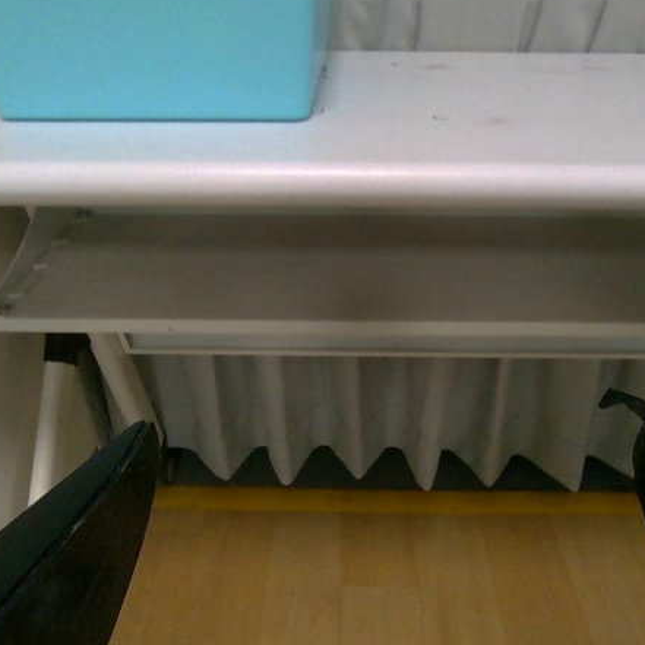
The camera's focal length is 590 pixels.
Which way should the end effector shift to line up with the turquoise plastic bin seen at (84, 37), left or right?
left
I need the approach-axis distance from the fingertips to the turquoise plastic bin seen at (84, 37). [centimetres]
34.2 centimetres
